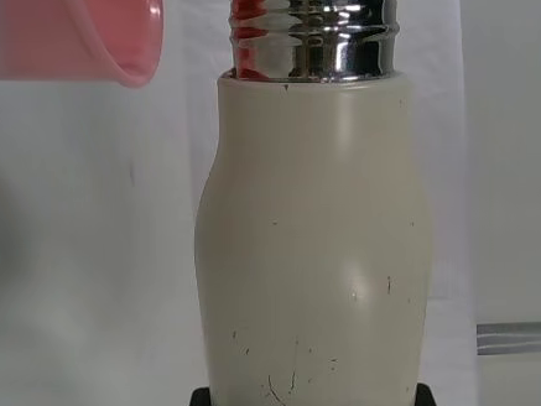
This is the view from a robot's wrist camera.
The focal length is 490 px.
the depth at point [448, 146]?
535 mm
Measure the straight-line distance from point [92, 370] to the thermos at pixel [313, 286]. Answer "n/a" if you can't see it.
197 mm
Which one's nearer, point [86, 188] or point [438, 72]?
Point [86, 188]
